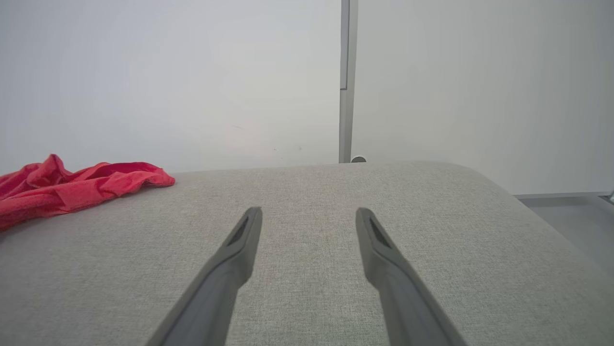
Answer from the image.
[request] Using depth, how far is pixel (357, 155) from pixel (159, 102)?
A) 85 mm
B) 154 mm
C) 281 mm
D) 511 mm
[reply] D
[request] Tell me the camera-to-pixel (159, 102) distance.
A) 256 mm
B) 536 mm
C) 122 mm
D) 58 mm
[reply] B
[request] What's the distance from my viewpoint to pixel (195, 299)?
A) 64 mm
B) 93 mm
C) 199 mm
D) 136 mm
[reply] A
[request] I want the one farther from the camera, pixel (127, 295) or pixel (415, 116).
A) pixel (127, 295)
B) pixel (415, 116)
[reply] B
